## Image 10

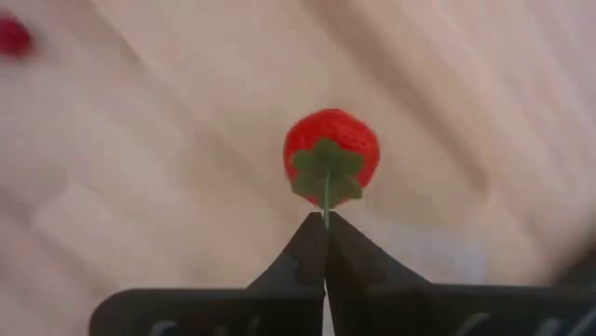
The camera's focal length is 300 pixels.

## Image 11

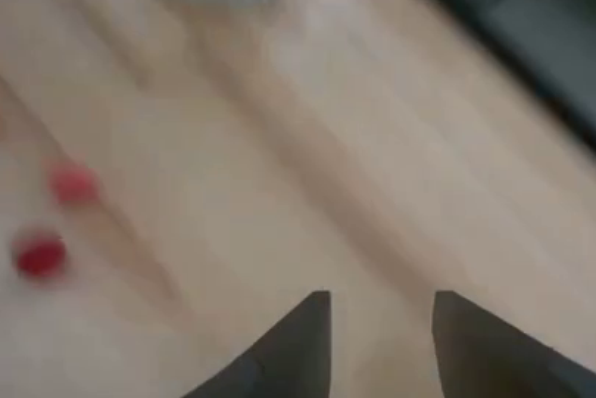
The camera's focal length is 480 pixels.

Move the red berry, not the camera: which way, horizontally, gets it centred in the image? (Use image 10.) right
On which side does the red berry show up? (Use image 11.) left
